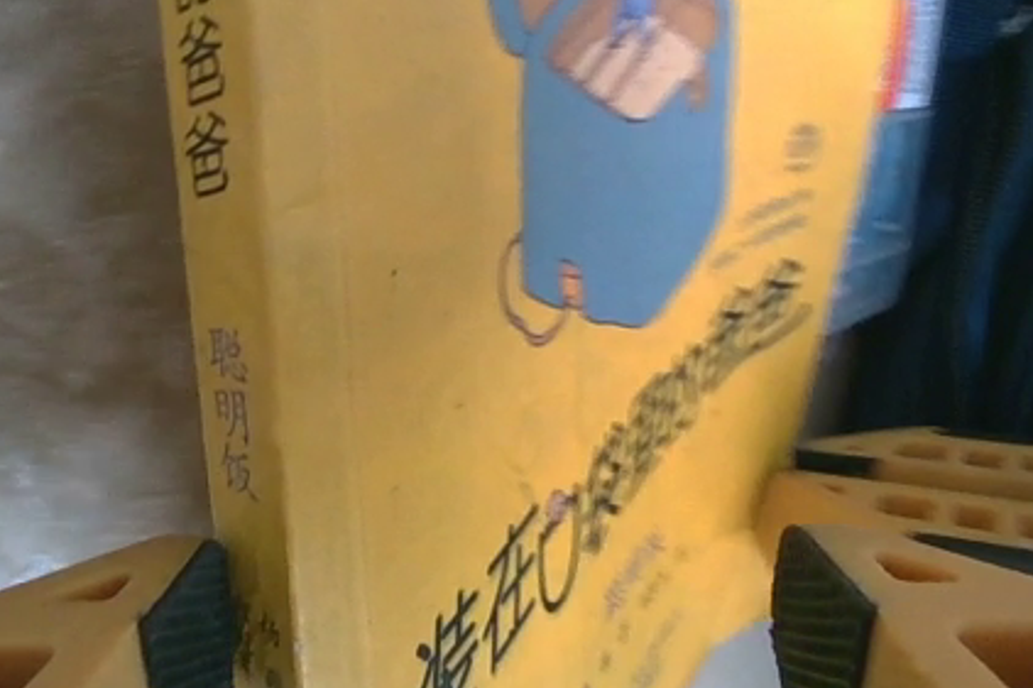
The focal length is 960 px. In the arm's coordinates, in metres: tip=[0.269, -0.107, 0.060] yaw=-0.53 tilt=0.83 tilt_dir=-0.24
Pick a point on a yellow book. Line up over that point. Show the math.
Yellow book: pixel (429, 133)
Spot straight below the gripper: (431, 540)
Offset right in the picture ≈ 0.002 m
Offset up in the picture ≈ 0.043 m
Picture right, in the arm's axes = (cos(yaw), sin(yaw)) = (cos(-0.53), sin(-0.53)) = (0.863, -0.506)
Picture up, in the arm's axes = (-sin(yaw), cos(yaw)) = (0.506, 0.863)
Move = offset right * picture right + offset up * picture up = 0.002 * (0.863, -0.506) + 0.043 * (0.506, 0.863) = (0.023, 0.036) m
Goal = tip + move = (0.269, -0.107) + (0.023, 0.036) = (0.292, -0.071) m
Length of the move = sqrt(0.023^2 + 0.036^2) = 0.043 m
Lined up before the move (within 0.02 m)? 0.043 >= 0.02, so no
